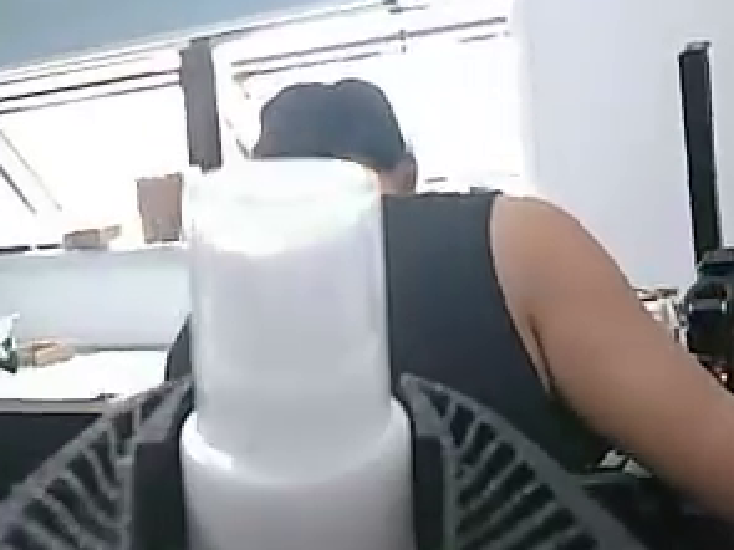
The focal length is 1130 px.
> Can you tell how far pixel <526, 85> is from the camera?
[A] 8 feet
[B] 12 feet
A
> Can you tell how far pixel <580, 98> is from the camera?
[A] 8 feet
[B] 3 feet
A
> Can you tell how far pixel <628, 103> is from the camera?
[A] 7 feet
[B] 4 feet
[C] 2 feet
A
